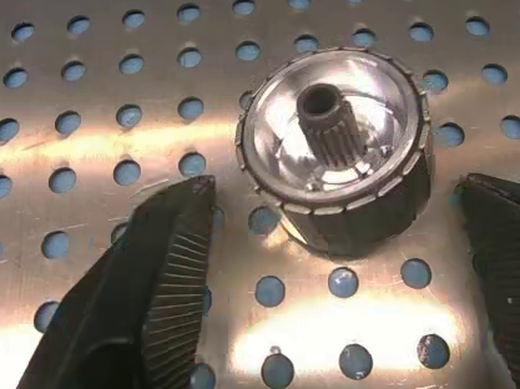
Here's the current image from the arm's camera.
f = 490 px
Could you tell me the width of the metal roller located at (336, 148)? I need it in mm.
36 mm.

